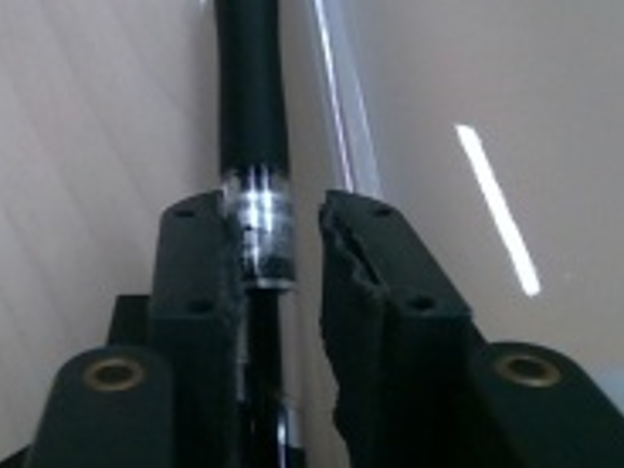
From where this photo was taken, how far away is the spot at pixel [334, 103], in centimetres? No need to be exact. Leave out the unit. 14
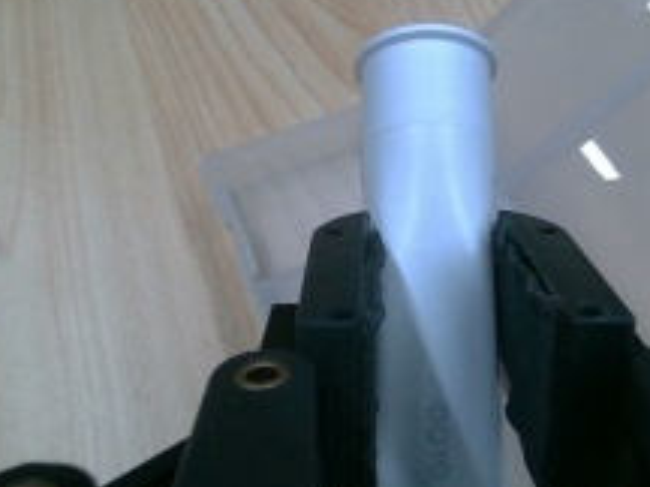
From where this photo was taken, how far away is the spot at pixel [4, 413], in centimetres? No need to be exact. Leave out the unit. 17
